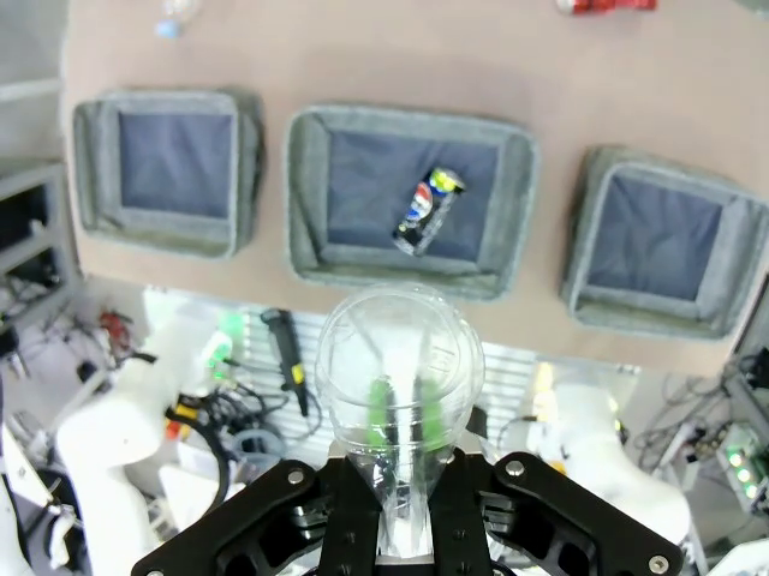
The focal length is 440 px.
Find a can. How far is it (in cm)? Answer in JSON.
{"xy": [439, 189], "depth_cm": 50.8}
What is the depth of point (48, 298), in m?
1.56
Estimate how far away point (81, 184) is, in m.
0.55
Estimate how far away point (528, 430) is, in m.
0.85
